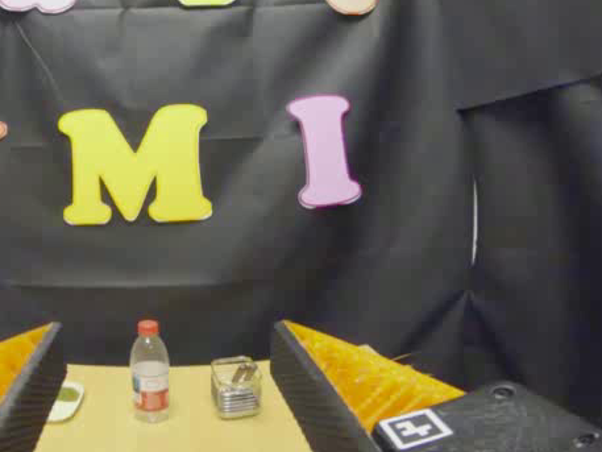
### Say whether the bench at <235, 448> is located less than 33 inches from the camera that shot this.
yes

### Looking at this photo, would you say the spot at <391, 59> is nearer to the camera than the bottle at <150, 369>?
no

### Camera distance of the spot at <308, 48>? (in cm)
Depth: 99.5 centimeters.

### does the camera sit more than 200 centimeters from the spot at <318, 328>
no

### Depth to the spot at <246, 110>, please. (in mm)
976 millimeters, roughly.

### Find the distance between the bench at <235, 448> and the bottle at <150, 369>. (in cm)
Around 21.0 centimeters.

